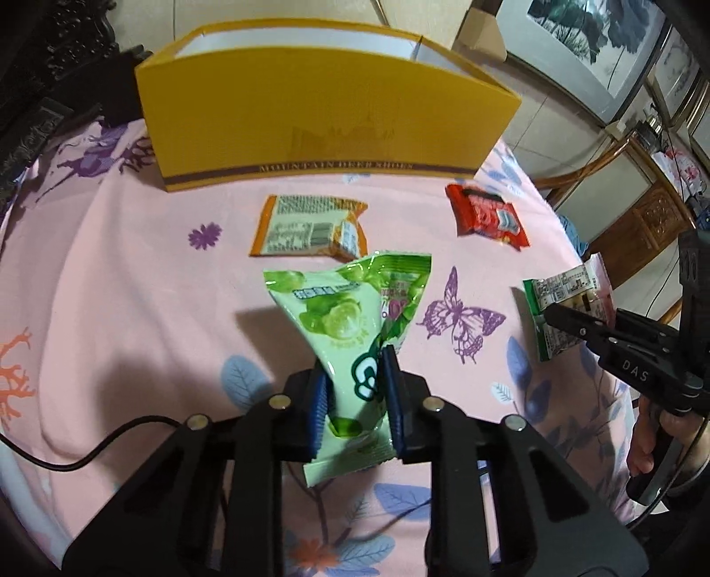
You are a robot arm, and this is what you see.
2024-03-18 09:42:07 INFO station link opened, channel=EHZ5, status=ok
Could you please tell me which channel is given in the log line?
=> The channel given is EHZ5.
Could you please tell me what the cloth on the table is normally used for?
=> It is normally used to cover and protect a table.
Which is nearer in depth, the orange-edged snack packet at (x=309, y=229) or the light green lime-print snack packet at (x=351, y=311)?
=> light green lime-print snack packet
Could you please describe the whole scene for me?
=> A black gripper holds a green snack packet above a table covered with a pink cloth printed with flowers, leaves and a butterfly. Other small packets lie on the cloth in front of an open yellow box, and a second gripper on the right holds another packet. Behind the table there are framed pictures and some wooden furniture.
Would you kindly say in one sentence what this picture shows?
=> The picture shows two black grippers handling small snack packets at a table with a patterned pink cloth and a yellow box.
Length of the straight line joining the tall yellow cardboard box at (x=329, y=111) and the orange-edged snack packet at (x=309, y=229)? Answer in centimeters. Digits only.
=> 9.2
